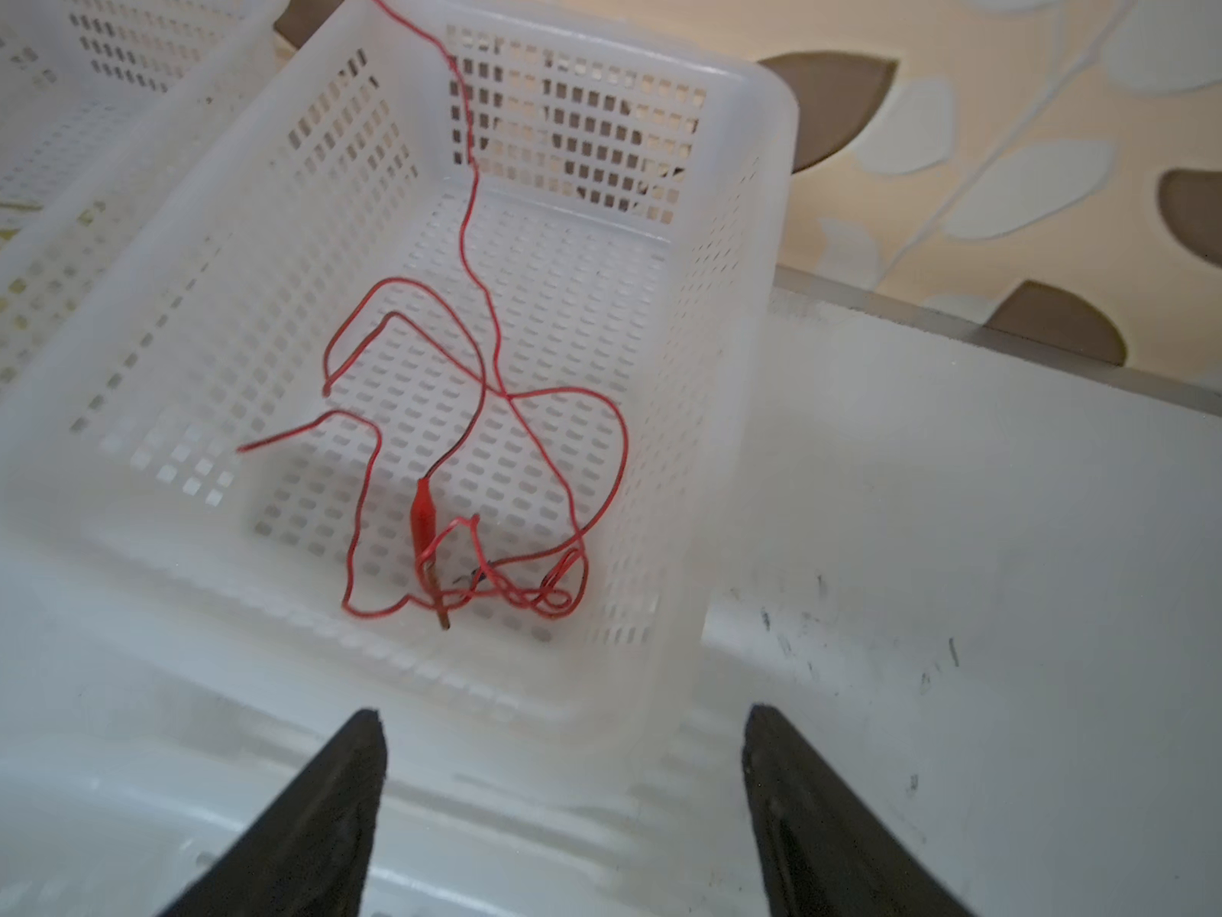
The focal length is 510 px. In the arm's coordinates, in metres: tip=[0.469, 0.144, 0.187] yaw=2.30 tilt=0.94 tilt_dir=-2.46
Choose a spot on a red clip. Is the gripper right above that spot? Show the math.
Red clip: at (425, 517)
Where the gripper would land: (543, 732)
Gap right in the picture ≈ -0.061 m
Gap up in the picture ≈ 0.095 m
Picture right, in the arm's axes = (cos(yaw), sin(yaw)) = (cos(2.30), sin(2.30)) = (-0.666, 0.746)
Picture up, in the arm's axes = (-sin(yaw), cos(yaw)) = (-0.746, -0.666)
Move = gap right · picture right + gap up · picture up = -0.061 · (-0.666, 0.746) + 0.095 · (-0.746, -0.666) = (-0.030, -0.109) m
Goal = tip + move = (0.469, 0.144) + (-0.030, -0.109) = (0.439, 0.035) m
Length of the move = √((-0.030)² + (-0.109)²) = 0.113 m
Lined up (within 0.02 m)? 0.113 ≥ 0.02, so no
